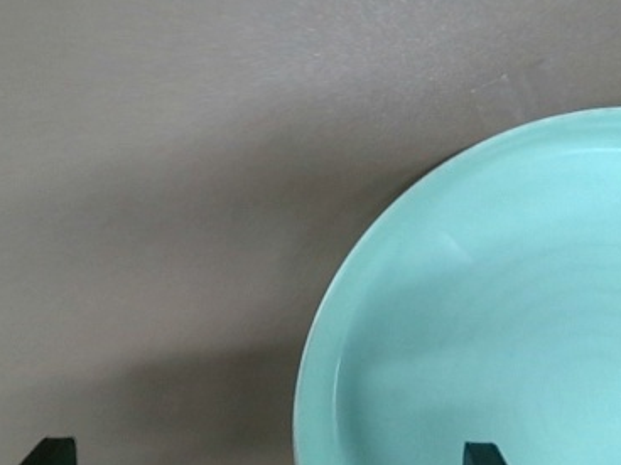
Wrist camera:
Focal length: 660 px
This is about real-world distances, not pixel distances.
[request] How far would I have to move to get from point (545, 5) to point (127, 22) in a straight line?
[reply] 4.7 inches.
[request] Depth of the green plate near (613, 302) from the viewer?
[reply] 7.7 inches.
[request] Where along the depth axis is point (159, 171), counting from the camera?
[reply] 7.7 inches.
